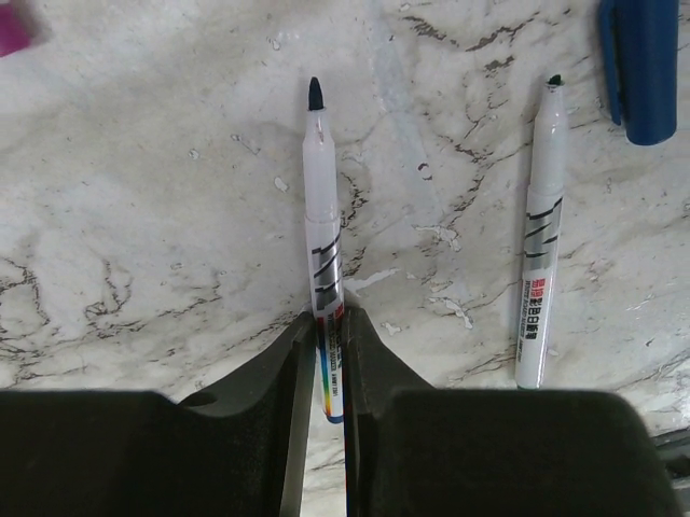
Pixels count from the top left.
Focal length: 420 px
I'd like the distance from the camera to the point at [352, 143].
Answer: 0.112 m
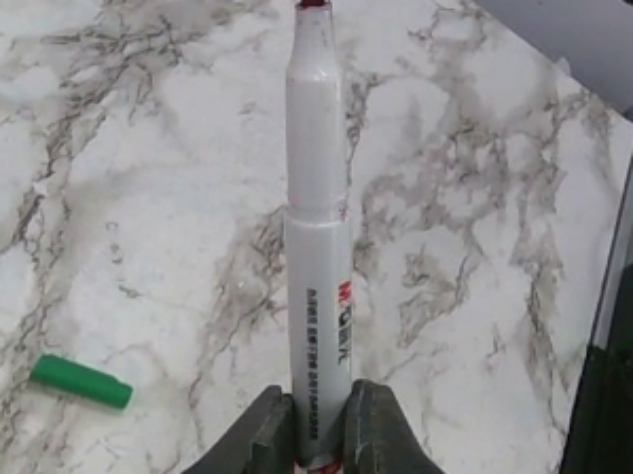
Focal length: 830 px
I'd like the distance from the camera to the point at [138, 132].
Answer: 0.448 m
